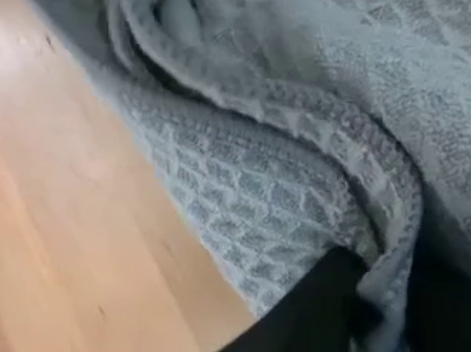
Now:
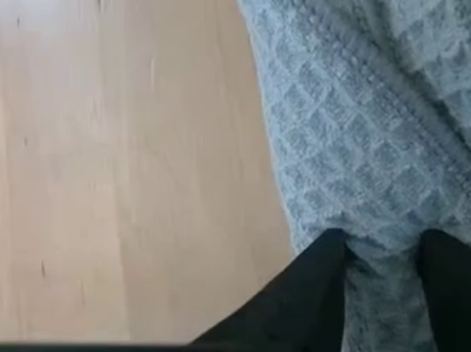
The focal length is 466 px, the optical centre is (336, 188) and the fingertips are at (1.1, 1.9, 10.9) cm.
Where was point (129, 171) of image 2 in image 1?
[137, 195]
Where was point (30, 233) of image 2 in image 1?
[77, 279]
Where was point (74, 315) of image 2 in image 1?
[140, 340]
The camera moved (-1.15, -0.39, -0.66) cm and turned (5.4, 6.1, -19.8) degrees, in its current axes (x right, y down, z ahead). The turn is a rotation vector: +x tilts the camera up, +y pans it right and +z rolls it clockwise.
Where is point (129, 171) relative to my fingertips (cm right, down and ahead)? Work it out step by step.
Match in image 1: (137, 195)
Lens distortion: small
Corrected for the turn = (137, 195) rotated by (-5.4, -6.1, 19.8) degrees = (79, 159)
Shift in x = 79 - 129 = -50 px
Pixels from centre = 79 - 336 = -257 px
Depth = (focal length · move right - pixels from centre · move ahead) / shift = (466 · (-1.15) - (-257) · (-0.66)) / (-50) = (-535.9 - 169.62) / (-50) = -705.52 / (-50) = 14.1 cm
Right of the camera = (x - centre x) · depth / focal length = (129 - 336) · 14.1 / 466 = -6.3 cm
Down from the camera = (y - centre y) · depth / focal length = (171 - 188) · 14.1 / 466 = -0.5 cm
From the fingertips = (right, down, depth) - fingertips = (-6.3, -0.5, 14.1) - (1.1, 1.9, 10.9) = (-7.4, -2.4, 3.2) cm
If I closed now, would that point be between the fingertips? no
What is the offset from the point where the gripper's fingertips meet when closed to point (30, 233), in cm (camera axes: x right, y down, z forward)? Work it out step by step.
Match in image 1: (77, 279)
Lens distortion: small
Corrected for the turn = (77, 279) rotated by (-5.4, -6.1, 19.8) degrees = (-21, 222)
Shift in x = -21 - 30 = -51 px
Pixels from centre = -21 - 336 = -357 px
Depth = (focal length · move right - pixels from centre · move ahead) / shift = (466 · (-1.15) - (-357) · (-0.66)) / (-51) = (-535.9 - 235.62) / (-51) = -771.52 / (-51) = 15.1 cm
Right of the camera = (x - centre x) · depth / focal length = (30 - 336) · 15.1 / 466 = -9.9 cm
Down from the camera = (y - centre y) · depth / focal length = (233 - 188) · 15.1 / 466 = 1.5 cm
From the fingertips = (right, down, depth) - fingertips = (-9.9, 1.5, 15.1) - (1.1, 1.9, 10.9) = (-11.0, -0.4, 4.2) cm
If I closed now, would that point be between the fingertips? no
